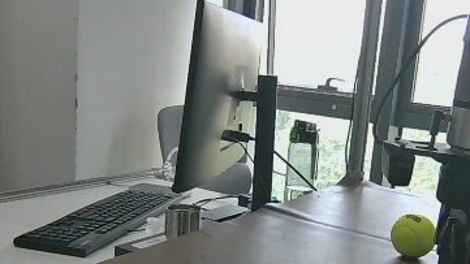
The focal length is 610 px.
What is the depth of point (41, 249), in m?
1.067
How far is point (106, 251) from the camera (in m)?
1.089
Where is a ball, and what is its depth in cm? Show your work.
Location: (412, 233)
Edge pixels: (413, 213), (413, 256)
Size in pixels = 256 − 213 = 43 px
Actual size ≈ 6.2 cm
Distance = focal length × actual size / size in pixels = 610 × 6.2 / 43 = 88.0 cm
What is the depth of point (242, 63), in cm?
124.8
